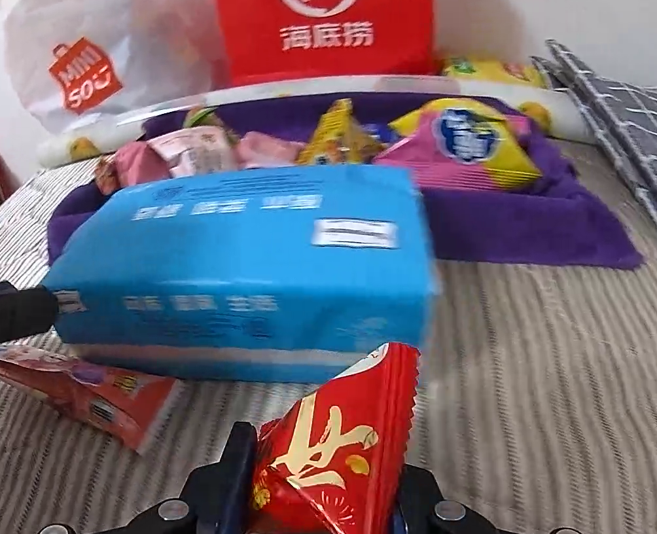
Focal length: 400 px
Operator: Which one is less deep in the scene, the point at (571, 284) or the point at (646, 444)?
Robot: The point at (646, 444)
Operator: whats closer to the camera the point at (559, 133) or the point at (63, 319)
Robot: The point at (63, 319)
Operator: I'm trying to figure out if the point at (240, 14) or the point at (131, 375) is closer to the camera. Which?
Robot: The point at (131, 375)
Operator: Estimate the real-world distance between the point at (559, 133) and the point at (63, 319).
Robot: 43.6 centimeters
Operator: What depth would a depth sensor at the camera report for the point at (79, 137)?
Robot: 40.1 centimeters
